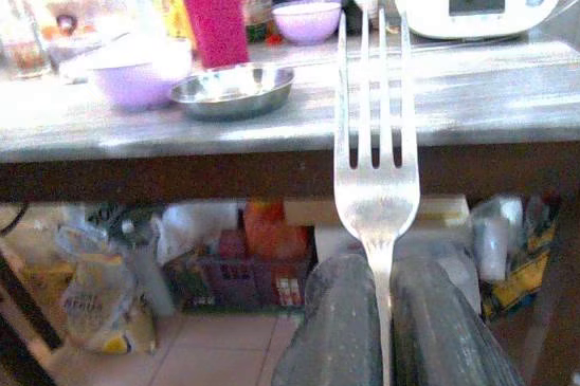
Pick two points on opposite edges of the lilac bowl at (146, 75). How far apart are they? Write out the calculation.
Physical size: about 11.4 cm
Endpoints: (93, 77), (189, 74)
Size in pixels = sqrt((189 - 93)^2 + (77 - 74)^2) = 96 px
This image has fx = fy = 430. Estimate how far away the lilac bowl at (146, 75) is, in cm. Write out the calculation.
Depth = focal length * physical size / size in pixels = 430 * 11.4 / 96 = 51.1 cm
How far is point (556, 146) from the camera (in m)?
0.460
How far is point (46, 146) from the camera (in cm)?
48.5
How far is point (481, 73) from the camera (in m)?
0.582
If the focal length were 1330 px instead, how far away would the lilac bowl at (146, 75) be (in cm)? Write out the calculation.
Depth = focal length * physical size / size in pixels = 1330 * 11.4 / 96 = 157.9 cm
